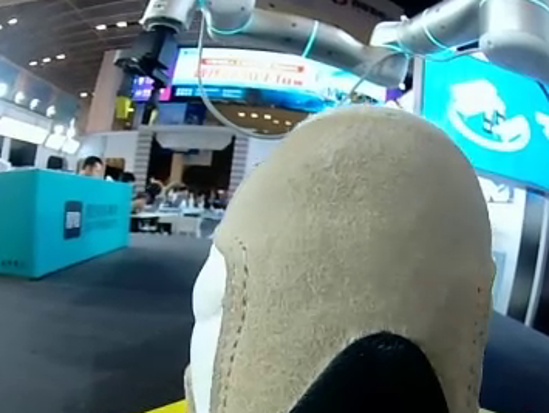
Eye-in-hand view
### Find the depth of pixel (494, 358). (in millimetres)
215 millimetres

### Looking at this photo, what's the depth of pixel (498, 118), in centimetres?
137.4 centimetres

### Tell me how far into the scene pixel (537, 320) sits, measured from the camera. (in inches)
56.1 inches

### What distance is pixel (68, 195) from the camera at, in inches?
16.6 inches

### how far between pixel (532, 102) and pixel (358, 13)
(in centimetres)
580.3 centimetres

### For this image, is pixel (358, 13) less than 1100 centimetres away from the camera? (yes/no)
Yes

